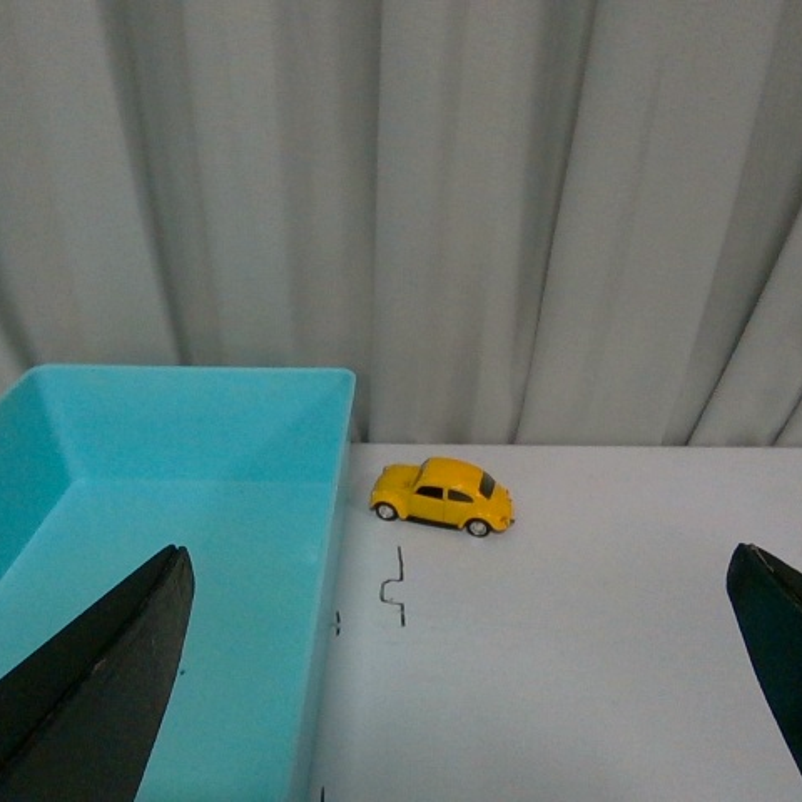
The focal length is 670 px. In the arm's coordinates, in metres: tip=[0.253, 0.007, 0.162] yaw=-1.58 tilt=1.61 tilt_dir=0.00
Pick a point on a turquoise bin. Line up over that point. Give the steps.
Turquoise bin: pixel (109, 535)
Spot straight below the gripper: below the picture
Offset right in the picture ~ -0.208 m
Offset up in the picture ~ 0.305 m
Picture right, in the arm's axes = (cos(yaw), sin(yaw)) = (cos(-1.58), sin(-1.58)) = (-0.009, -1.000)
Picture up, in the arm's axes = (-sin(yaw), cos(yaw)) = (1.000, -0.009)
Move = offset right * picture right + offset up * picture up = -0.208 * (-0.009, -1.000) + 0.305 * (1.000, -0.009) = (0.307, 0.205) m
Target = tip + move = (0.253, 0.007) + (0.307, 0.205) = (0.560, 0.212) m
Length of the move = sqrt(0.307**2 + 0.205**2) = 0.369 m
Already lined up (within 0.02 m)? 0.369 >= 0.02, so no
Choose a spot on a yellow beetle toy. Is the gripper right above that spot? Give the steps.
Yellow beetle toy: pixel (441, 495)
Spot straight below the gripper: below the picture
Offset right in the picture ~ 0.031 m
Offset up in the picture ~ 0.313 m
Picture right, in the arm's axes = (cos(yaw), sin(yaw)) = (cos(-1.58), sin(-1.58)) = (-0.009, -1.000)
Picture up, in the arm's axes = (-sin(yaw), cos(yaw)) = (1.000, -0.009)
Move = offset right * picture right + offset up * picture up = 0.031 * (-0.009, -1.000) + 0.313 * (1.000, -0.009) = (0.313, -0.034) m
Target = tip + move = (0.253, 0.007) + (0.313, -0.034) = (0.566, -0.027) m
Length of the move = sqrt(0.313**2 + (-0.034)**2) = 0.315 m
Lined up (within 0.02 m)? 0.315 >= 0.02, so no
